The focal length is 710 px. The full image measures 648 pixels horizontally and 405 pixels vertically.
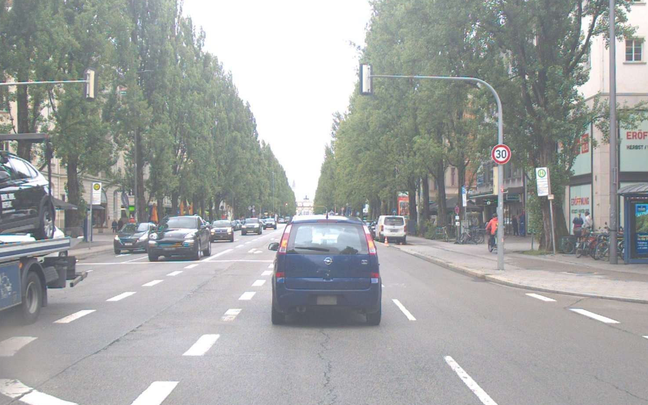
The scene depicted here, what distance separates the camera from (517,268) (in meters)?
22.3

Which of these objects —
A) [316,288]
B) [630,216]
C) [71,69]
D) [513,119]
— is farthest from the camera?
[71,69]

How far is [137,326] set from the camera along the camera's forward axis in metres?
10.7

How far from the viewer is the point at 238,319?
1107cm

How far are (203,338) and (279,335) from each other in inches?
40.2

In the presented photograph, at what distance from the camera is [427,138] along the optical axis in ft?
159

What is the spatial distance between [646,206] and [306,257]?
18.1m

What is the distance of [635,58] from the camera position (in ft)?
155

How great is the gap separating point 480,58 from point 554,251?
885 centimetres

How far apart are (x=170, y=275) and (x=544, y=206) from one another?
57.5ft

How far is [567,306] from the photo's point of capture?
43.2 ft

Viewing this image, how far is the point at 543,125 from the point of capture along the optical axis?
2959cm

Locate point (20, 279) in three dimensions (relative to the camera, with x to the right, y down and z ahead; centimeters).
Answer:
(-439, 106, 1027)

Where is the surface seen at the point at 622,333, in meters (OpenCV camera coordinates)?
(4.25, 1.78, 10.03)

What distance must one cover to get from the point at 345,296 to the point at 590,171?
124 feet

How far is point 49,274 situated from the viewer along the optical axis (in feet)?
38.2

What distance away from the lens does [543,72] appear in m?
30.9

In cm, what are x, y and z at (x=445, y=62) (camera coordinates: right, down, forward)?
(609, -667, 3543)

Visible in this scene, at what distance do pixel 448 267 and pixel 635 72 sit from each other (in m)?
25.2

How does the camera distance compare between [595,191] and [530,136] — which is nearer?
[530,136]

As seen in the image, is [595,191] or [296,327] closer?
[296,327]

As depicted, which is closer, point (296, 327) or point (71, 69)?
point (296, 327)

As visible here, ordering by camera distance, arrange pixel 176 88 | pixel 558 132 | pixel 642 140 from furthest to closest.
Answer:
1. pixel 176 88
2. pixel 642 140
3. pixel 558 132
